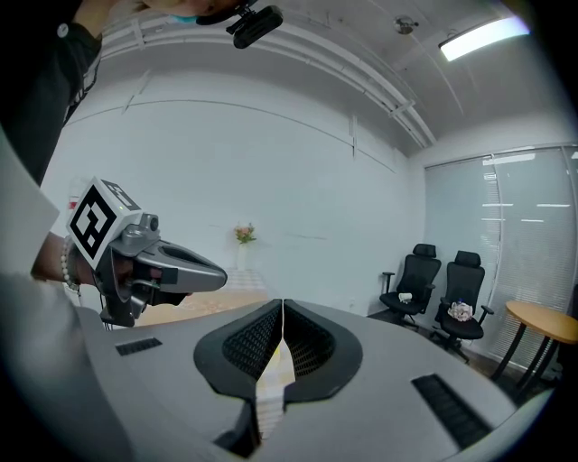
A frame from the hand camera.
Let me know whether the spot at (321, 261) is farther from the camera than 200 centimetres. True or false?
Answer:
false
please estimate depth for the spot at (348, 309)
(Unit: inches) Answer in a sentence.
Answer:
From the lens, the spot at (348, 309) is about 59.0 inches away.
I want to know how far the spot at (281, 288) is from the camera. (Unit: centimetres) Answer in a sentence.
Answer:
The range from the camera to the spot at (281, 288) is 117.6 centimetres.
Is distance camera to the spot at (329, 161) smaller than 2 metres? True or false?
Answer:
true
